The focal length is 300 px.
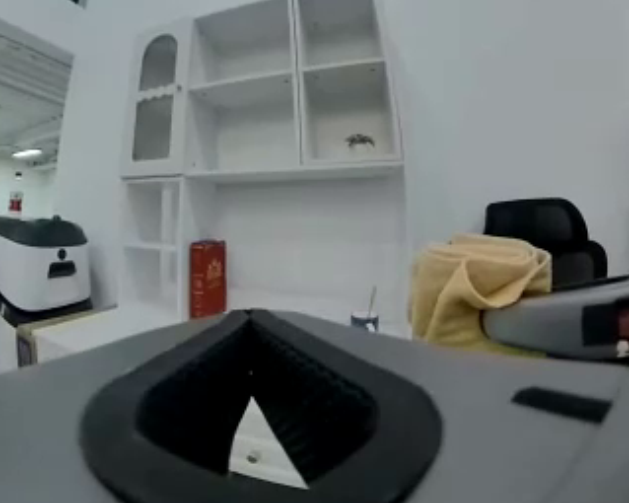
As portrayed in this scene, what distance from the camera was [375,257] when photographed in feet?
3.461

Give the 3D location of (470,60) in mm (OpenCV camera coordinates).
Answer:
(568, -600, 855)

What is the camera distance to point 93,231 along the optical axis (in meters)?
1.401

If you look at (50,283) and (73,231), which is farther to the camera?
(73,231)

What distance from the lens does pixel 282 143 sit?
1.046m

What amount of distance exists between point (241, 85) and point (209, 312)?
0.789 metres

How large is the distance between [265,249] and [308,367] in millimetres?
1052

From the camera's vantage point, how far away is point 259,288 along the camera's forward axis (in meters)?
1.146

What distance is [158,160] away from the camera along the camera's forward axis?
0.881m

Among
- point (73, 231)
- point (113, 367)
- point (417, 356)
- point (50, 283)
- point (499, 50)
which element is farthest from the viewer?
point (73, 231)

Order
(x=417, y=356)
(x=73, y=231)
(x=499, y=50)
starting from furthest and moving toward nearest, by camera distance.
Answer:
(x=73, y=231)
(x=499, y=50)
(x=417, y=356)

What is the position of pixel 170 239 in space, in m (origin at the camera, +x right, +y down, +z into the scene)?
(-0.610, -0.027, 1.196)

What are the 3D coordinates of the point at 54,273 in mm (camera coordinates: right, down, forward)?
(-1139, 179, 1059)

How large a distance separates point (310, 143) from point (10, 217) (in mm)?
1392

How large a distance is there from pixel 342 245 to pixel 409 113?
0.502 m

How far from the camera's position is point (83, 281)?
4.090 feet

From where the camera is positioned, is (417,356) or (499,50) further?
(499,50)

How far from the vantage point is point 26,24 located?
974mm

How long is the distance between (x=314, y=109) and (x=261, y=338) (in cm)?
96.7

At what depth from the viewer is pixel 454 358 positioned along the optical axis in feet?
0.287

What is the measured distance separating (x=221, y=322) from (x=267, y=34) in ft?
4.026

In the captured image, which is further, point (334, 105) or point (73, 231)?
point (73, 231)

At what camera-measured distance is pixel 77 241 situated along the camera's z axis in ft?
3.908
